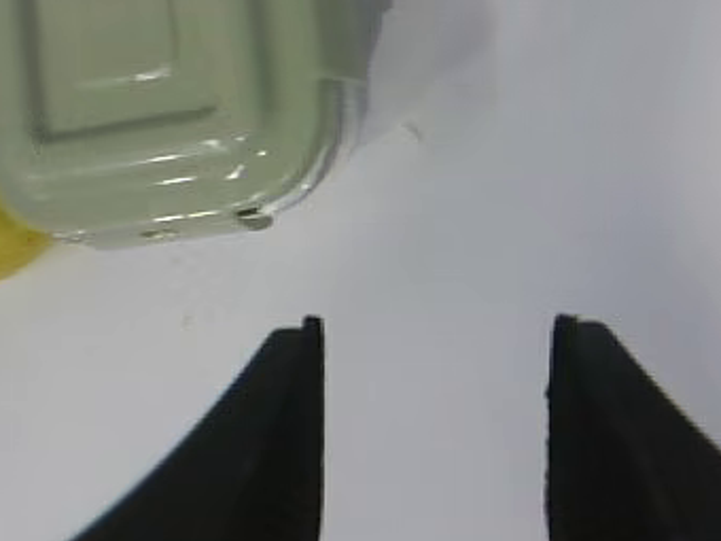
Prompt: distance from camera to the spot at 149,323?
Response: Measured from the camera, the spot at 149,323 is 13.0 inches away.

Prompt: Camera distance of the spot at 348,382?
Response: The distance from the camera to the spot at 348,382 is 12.1 inches.

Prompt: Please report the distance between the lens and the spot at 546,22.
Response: Along the camera's viewing axis, the spot at 546,22 is 11.0 inches out.

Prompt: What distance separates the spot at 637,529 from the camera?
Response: The camera depth at the spot at 637,529 is 3.1 inches.

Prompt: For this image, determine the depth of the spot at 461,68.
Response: The camera depth at the spot at 461,68 is 11.4 inches.

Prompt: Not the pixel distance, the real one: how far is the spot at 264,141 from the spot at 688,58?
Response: distance from the spot at 264,141 to the spot at 688,58 is roughly 4.5 inches

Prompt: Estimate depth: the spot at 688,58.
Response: From where the picture was taken, the spot at 688,58 is about 10.5 inches away.

